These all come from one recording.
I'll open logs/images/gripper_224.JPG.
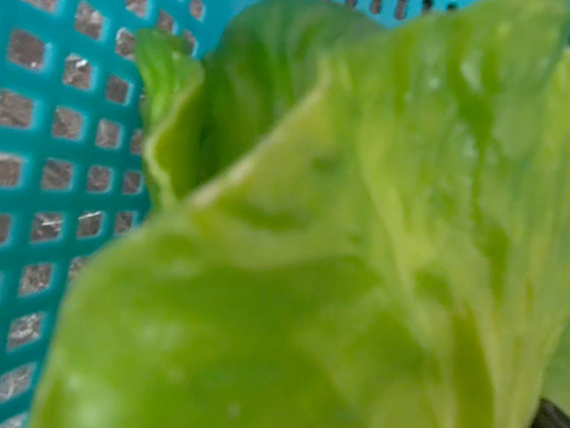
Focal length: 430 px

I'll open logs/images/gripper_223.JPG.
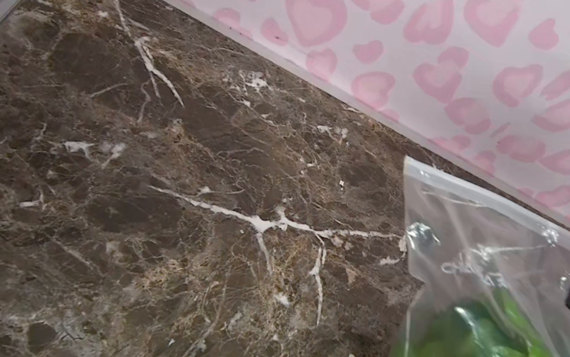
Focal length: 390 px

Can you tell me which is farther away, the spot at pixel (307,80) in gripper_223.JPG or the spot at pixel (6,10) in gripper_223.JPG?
The spot at pixel (307,80) in gripper_223.JPG
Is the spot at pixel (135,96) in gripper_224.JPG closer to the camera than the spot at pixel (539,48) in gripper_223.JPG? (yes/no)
Yes
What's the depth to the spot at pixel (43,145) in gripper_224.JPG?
About 86 mm
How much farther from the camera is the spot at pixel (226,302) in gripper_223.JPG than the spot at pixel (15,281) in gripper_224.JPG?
237 mm
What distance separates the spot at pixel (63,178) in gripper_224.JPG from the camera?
About 98 mm
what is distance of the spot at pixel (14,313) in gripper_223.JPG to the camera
About 270 mm
